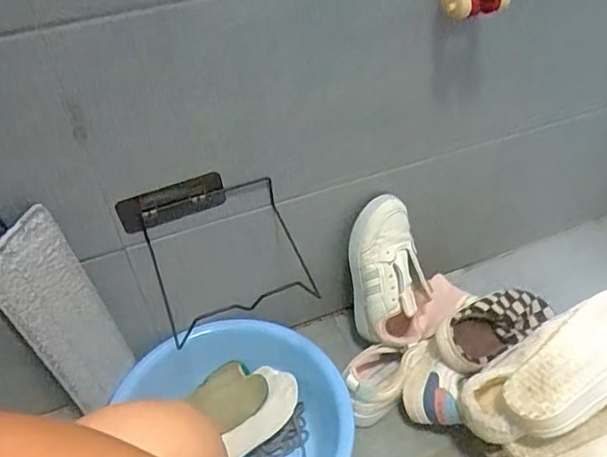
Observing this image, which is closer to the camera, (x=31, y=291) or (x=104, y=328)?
(x=31, y=291)

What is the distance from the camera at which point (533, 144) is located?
902mm

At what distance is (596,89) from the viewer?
2.883 feet

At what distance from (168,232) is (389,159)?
33.3 cm

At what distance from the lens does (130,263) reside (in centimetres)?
71.7

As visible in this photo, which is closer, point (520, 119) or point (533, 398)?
point (533, 398)

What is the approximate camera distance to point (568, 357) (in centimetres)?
65.9

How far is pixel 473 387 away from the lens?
71.4 centimetres

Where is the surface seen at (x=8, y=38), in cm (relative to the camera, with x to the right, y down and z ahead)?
(-29.1, -18.8, 53.3)

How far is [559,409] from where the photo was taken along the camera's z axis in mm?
618

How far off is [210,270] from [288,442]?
0.28m

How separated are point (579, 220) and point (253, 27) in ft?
2.47

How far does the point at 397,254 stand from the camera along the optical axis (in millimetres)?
792

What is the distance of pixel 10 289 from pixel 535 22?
74.9 cm

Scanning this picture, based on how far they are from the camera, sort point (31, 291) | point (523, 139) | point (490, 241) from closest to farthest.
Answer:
point (31, 291)
point (523, 139)
point (490, 241)

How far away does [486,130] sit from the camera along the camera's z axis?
0.84m

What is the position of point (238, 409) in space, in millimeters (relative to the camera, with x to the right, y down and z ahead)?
(-101, 281, 839)

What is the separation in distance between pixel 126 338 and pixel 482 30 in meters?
0.64

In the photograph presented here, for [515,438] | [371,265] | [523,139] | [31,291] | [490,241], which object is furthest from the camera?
[490,241]

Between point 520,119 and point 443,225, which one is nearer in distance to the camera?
point 520,119

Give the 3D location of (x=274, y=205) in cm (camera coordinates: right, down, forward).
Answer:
(-4.1, -3.2, 76.0)

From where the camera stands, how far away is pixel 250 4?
1.948 ft

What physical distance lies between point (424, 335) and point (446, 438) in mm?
153
